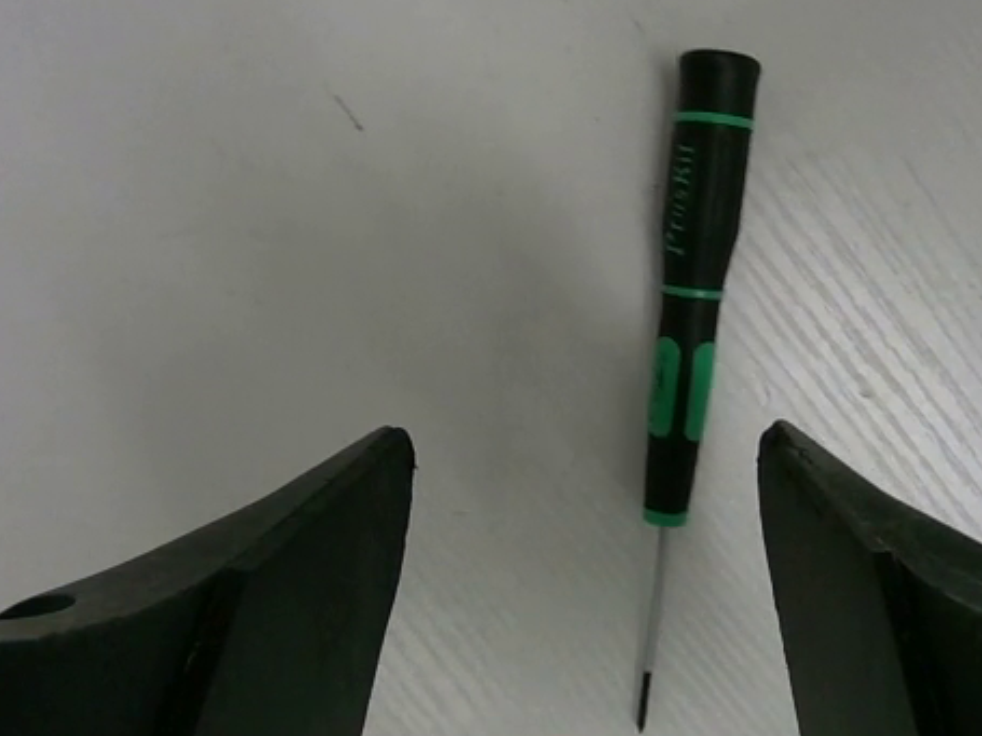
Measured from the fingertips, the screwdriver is 3 inches away.
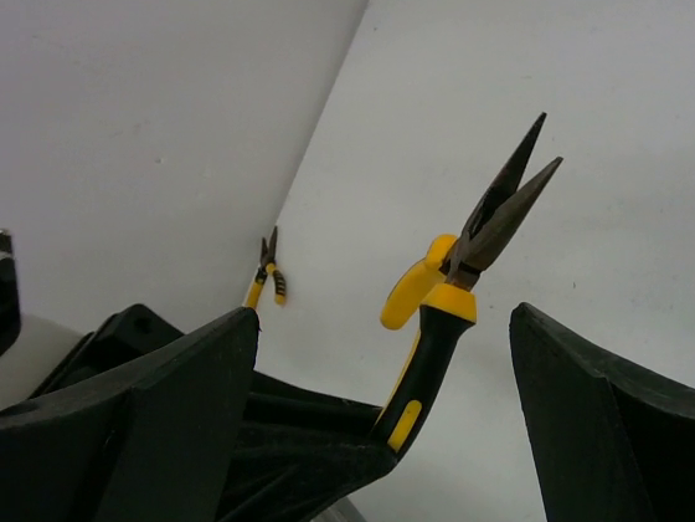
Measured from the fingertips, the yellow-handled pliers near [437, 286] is 2 inches away.
